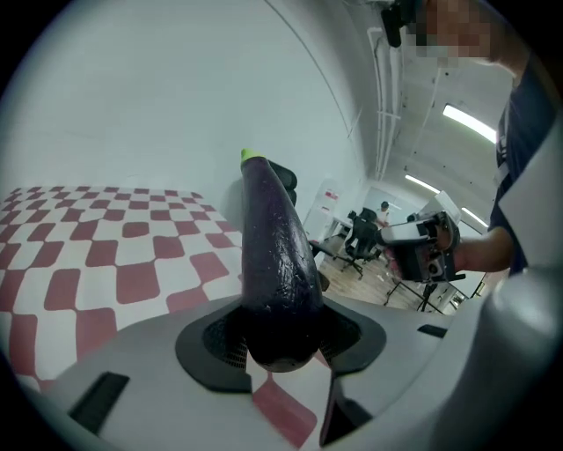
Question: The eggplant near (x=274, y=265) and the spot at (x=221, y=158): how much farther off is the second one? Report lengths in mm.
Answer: 595

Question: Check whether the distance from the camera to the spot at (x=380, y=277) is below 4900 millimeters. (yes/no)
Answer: Yes.

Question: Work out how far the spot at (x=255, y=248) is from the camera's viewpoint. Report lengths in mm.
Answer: 85

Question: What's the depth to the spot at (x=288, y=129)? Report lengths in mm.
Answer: 918

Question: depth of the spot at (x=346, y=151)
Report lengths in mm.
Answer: 1874

